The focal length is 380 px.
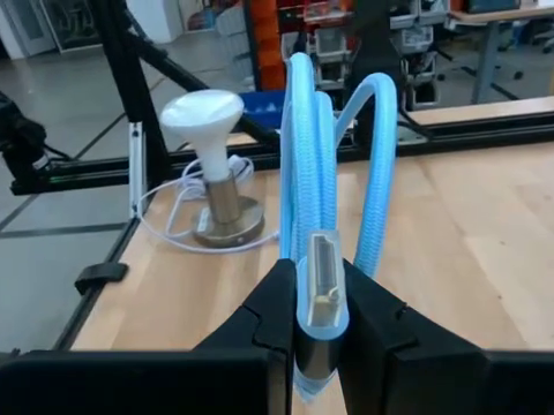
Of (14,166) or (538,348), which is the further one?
(14,166)

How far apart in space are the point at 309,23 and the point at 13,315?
1.978m

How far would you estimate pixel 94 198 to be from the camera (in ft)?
7.673

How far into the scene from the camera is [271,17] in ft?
7.659

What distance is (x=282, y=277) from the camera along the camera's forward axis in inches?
3.56

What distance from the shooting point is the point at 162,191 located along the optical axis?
61.2cm

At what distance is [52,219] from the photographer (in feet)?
7.181

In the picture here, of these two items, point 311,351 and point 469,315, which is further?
point 469,315

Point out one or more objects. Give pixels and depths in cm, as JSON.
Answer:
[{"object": "USB plug", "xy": [319, 277], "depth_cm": 7.9}, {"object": "coil", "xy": [329, 151], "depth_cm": 10.8}]

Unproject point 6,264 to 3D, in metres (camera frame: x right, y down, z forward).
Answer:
(-1.377, 0.291, 1.871)

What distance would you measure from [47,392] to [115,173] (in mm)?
684

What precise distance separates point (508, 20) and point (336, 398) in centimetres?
223.3

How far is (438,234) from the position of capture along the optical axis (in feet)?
1.442

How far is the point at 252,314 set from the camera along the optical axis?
2.78 inches

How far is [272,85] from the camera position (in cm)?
269.0

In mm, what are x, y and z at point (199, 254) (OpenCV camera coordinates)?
(-97, 58, 466)

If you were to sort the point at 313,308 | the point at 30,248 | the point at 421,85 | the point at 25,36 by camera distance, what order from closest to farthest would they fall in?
the point at 313,308, the point at 30,248, the point at 421,85, the point at 25,36

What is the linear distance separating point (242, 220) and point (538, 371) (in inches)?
17.83
